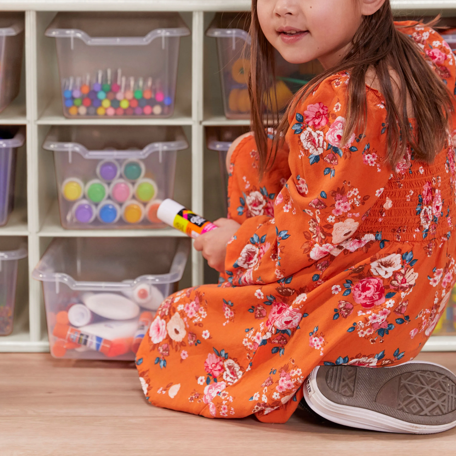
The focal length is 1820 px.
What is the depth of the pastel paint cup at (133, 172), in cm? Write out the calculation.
Edge pixels: (122, 170), (145, 170)
Actual size ≈ 3.5 cm
Apparent size = 145 - 122 = 23 px
Depth = focal length · actual size / apparent size = 1820 · 3.5 / 23 = 277.0 cm
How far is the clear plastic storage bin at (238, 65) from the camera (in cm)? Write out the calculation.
Edge pixels: (219, 68), (322, 68)
Actual size ≈ 15.9 cm
Apparent size = 322 - 219 = 103 px
Depth = focal length · actual size / apparent size = 1820 · 15.9 / 103 = 281.0 cm
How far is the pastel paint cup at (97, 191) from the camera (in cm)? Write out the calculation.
Edge pixels: (95, 179), (95, 203)
Actual size ≈ 3.8 cm
Apparent size = 203 - 179 = 24 px
Depth = focal length · actual size / apparent size = 1820 · 3.8 / 24 = 288.2 cm
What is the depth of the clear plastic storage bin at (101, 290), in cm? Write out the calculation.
Edge pixels: (32, 273), (183, 273)
Actual size ≈ 23.2 cm
Apparent size = 183 - 32 = 151 px
Depth = focal length · actual size / apparent size = 1820 · 23.2 / 151 = 279.6 cm
